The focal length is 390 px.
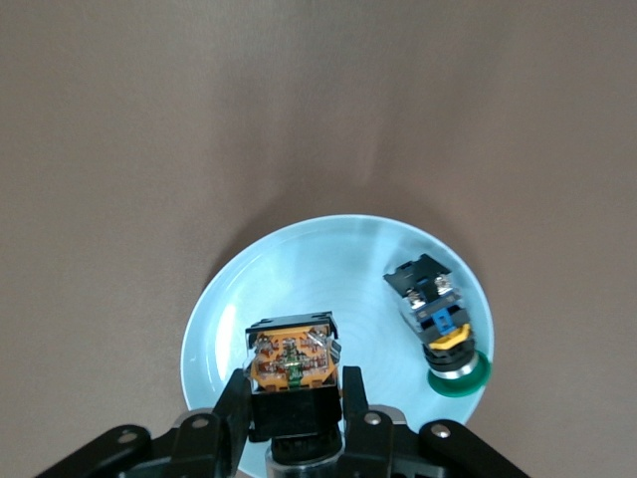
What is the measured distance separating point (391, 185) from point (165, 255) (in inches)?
5.32

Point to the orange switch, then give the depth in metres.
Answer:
[292,361], 0.155 metres

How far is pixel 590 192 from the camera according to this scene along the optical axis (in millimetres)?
235

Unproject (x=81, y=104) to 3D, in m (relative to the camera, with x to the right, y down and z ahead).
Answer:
(-0.122, -0.071, 0.194)

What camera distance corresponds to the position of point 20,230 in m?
0.21

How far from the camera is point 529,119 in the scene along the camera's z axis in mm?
219

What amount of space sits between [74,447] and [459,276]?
0.871 ft

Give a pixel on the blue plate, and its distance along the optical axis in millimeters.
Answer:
(328,258), 225 millimeters

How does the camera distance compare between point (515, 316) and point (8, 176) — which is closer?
point (8, 176)

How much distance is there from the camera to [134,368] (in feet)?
0.78

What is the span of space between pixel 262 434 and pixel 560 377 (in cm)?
23.2

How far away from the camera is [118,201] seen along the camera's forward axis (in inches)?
8.20

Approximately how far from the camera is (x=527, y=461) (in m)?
0.29

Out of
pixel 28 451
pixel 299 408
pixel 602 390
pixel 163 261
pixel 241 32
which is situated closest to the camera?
pixel 299 408

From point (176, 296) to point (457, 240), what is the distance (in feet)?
0.56

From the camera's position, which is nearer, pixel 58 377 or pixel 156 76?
pixel 156 76

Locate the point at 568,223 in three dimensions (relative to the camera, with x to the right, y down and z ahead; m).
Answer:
(0.155, -0.012, 0.240)

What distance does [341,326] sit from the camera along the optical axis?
240 millimetres

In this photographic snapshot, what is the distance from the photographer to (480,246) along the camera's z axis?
23.8 centimetres
